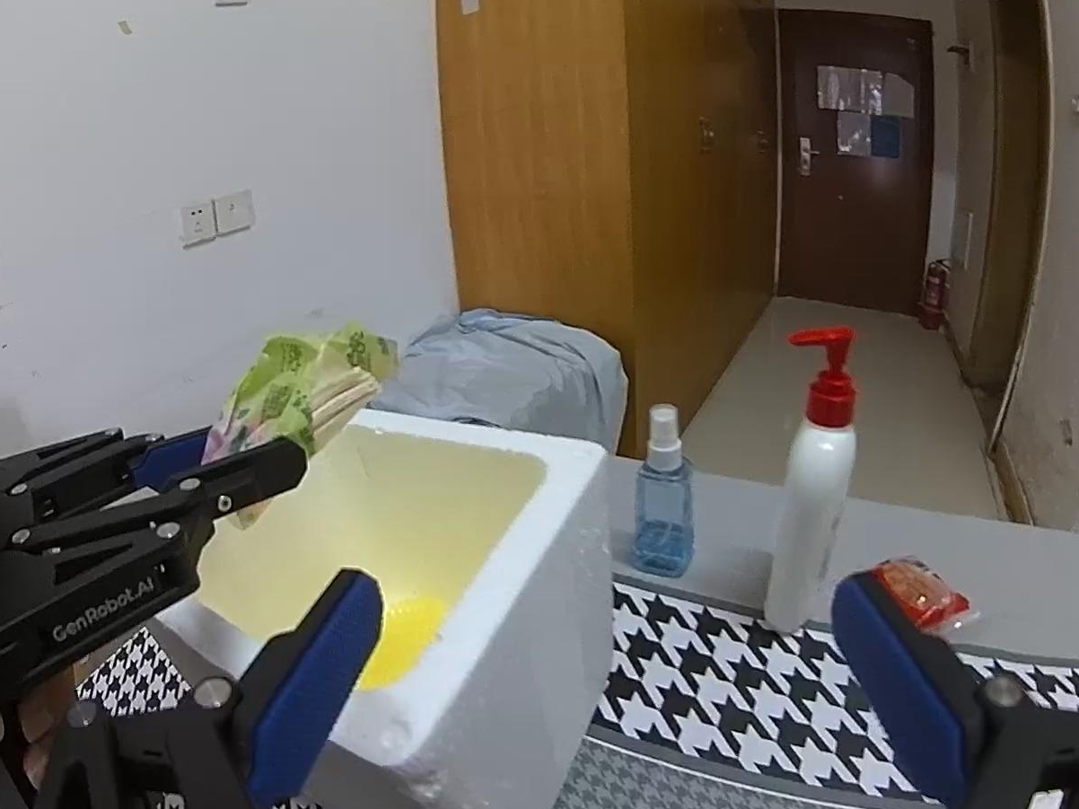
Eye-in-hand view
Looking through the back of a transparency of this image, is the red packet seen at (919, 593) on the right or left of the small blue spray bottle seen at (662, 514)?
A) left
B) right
A
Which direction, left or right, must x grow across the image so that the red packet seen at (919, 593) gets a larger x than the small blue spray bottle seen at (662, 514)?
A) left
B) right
B
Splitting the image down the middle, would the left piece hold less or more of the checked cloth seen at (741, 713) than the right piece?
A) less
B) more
A
